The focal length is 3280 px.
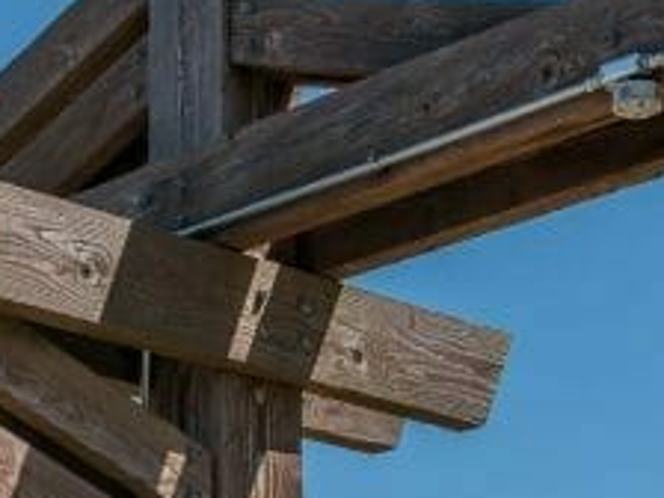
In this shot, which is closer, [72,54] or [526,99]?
[526,99]

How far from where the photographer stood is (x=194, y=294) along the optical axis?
195 inches

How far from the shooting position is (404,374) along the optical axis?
5222 mm

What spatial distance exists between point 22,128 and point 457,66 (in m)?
1.25

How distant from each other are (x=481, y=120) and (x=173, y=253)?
636 mm

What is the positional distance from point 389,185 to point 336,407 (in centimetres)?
83

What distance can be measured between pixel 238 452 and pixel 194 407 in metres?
0.10

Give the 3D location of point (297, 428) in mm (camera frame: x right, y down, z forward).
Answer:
(-53, 282, 5144)

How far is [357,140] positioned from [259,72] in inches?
17.9

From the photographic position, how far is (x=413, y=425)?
17.9 ft

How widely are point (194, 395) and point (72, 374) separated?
26 centimetres

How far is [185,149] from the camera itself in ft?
17.0

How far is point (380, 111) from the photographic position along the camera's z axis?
15.5 ft

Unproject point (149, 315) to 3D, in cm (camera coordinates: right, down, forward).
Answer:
(-27, 10, 490)

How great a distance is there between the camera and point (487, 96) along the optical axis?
4.55 metres

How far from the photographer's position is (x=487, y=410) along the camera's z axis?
17.6 ft

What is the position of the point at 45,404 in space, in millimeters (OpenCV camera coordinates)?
(-423, 230, 4840)

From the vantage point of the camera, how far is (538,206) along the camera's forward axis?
4.82 m

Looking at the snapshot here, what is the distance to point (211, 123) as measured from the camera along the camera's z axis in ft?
16.9

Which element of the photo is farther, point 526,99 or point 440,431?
point 440,431
